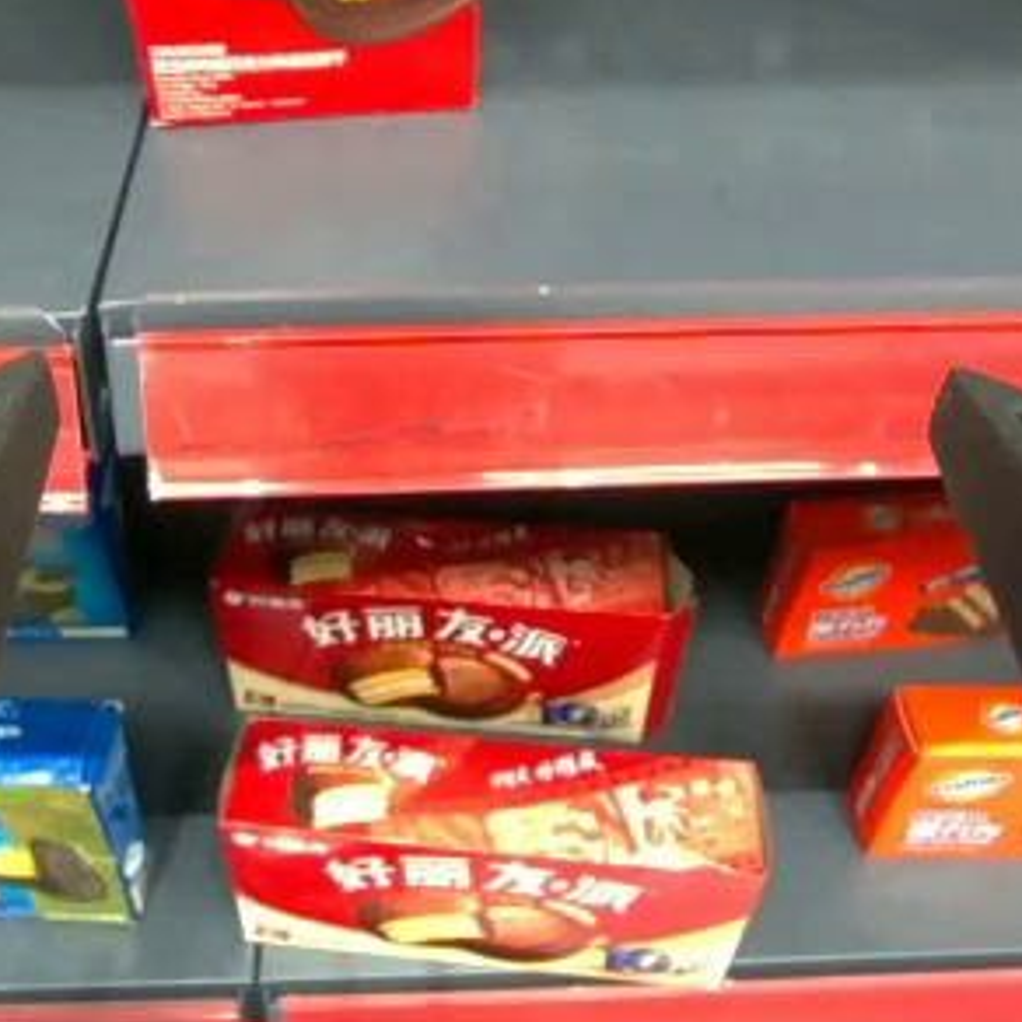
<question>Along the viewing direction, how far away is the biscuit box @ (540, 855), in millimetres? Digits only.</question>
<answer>463</answer>
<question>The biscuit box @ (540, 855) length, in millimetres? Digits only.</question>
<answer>218</answer>
